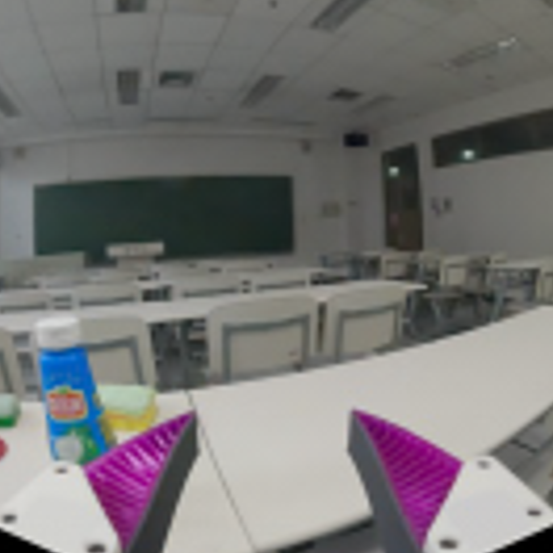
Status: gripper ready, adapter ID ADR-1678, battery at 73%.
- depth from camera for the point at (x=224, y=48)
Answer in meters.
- 3.30 metres
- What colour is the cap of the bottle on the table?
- White
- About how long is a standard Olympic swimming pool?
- A standard Olympic swimming pool is 50 metres long.
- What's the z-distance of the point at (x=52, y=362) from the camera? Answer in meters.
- 0.25 metres
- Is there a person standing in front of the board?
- No, nobody is standing there.
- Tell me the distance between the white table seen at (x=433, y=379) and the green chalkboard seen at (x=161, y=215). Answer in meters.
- 5.84 metres
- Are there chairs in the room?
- Yes, there are.
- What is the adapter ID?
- ADR-1678
